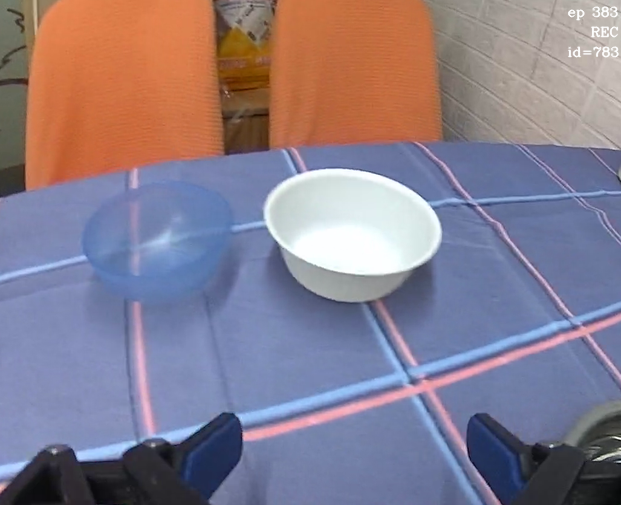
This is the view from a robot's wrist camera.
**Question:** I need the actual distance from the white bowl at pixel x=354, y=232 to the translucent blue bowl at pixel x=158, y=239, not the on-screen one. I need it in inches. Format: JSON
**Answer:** {"result_in": 5.8}

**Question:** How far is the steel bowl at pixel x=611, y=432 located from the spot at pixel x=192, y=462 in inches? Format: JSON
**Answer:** {"result_in": 8.1}

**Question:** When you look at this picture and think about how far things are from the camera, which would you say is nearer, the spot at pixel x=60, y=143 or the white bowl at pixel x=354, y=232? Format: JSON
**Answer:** {"result": "white bowl at pixel x=354, y=232"}

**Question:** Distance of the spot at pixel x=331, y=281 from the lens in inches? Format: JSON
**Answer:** {"result_in": 10.3}

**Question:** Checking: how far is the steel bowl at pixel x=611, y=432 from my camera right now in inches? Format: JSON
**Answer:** {"result_in": 7.1}

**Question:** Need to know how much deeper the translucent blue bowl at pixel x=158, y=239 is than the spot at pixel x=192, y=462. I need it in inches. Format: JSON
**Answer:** {"result_in": 9.0}

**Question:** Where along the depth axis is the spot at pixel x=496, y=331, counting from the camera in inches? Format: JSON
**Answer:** {"result_in": 11.1}

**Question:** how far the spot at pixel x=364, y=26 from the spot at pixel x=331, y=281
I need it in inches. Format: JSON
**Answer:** {"result_in": 28.9}

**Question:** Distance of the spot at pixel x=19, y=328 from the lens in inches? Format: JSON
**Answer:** {"result_in": 9.9}

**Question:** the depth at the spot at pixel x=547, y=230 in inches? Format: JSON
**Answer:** {"result_in": 15.1}

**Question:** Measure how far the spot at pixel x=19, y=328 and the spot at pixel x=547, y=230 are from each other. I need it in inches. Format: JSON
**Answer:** {"result_in": 17.4}

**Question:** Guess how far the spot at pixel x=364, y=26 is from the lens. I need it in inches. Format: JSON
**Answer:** {"result_in": 32.1}

